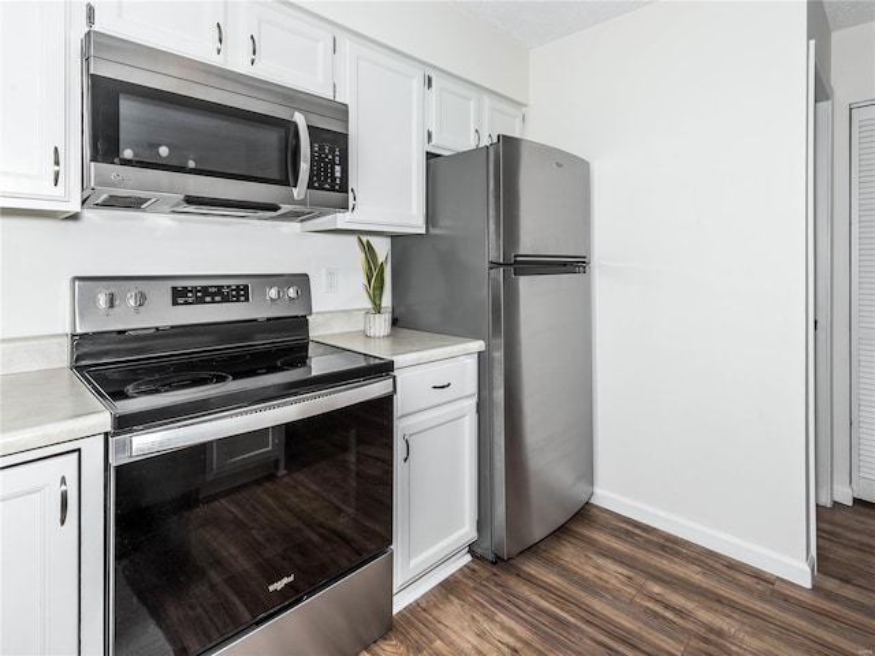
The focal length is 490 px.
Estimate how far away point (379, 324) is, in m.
2.156
